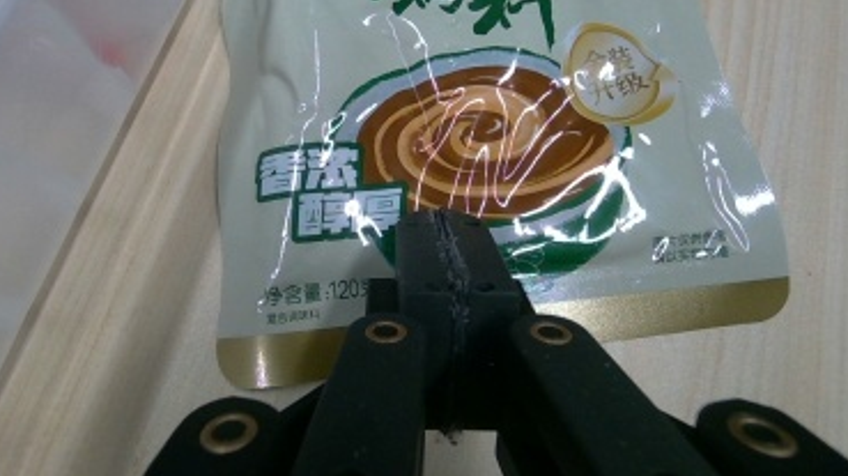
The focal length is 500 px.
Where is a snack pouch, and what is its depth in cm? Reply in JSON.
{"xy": [483, 79], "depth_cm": 12.0}
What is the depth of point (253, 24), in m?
0.134
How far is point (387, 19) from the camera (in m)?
0.125
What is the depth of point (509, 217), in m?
0.112
